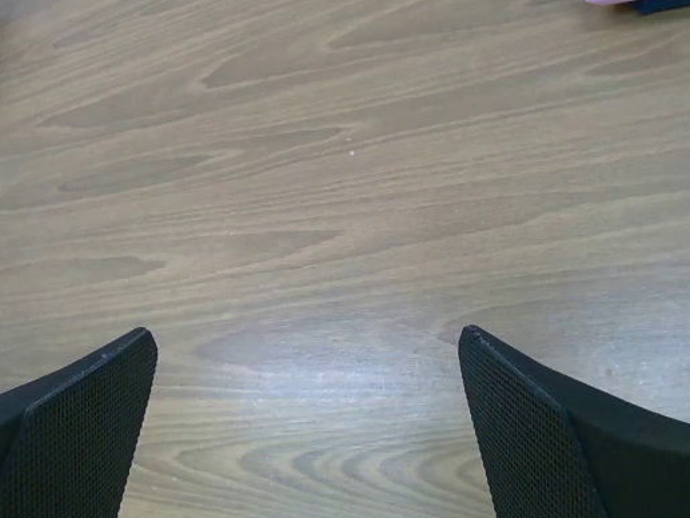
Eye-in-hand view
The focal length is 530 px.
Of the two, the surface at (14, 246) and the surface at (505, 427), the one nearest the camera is the surface at (505, 427).
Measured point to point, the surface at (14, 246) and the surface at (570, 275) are 0.434 m apart.
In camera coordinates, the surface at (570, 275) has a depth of 0.265 m.
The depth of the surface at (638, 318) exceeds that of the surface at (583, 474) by 0.169 m.
